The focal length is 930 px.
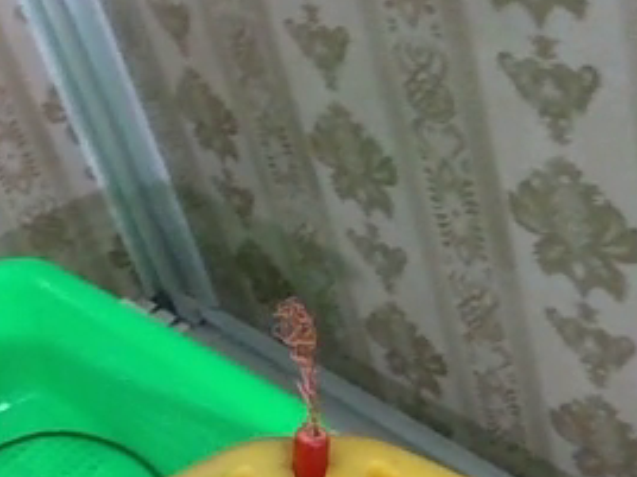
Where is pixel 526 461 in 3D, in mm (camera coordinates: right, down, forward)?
(117, 125, 544)

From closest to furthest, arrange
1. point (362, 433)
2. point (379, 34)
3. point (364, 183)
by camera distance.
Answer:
1. point (379, 34)
2. point (364, 183)
3. point (362, 433)

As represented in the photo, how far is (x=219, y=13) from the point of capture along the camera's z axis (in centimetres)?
52.0

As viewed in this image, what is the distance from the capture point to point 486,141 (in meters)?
0.414

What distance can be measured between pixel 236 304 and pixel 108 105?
18.7 centimetres

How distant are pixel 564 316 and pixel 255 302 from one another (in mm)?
316

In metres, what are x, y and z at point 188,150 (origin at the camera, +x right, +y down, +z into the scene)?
(-0.092, -0.063, 0.652)

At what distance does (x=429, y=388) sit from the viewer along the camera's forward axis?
0.581 meters

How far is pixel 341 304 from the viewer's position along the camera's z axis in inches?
23.99

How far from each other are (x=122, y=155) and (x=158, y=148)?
2.9 centimetres

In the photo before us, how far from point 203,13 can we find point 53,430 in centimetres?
29.1

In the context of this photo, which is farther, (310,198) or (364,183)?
(310,198)

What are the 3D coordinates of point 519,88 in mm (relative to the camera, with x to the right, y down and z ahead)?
(83, -62, 380)

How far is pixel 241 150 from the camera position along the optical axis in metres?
0.595

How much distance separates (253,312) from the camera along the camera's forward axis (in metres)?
0.725

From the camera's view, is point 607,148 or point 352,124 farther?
point 352,124

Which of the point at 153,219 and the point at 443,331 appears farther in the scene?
the point at 153,219

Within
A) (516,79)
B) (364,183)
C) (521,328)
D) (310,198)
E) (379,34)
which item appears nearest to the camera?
(516,79)

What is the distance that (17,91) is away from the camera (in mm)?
653

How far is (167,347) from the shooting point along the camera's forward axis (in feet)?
1.666

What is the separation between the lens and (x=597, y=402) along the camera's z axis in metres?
0.463

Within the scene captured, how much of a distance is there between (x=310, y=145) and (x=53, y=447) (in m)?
0.262

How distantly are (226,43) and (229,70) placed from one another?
0.062ft
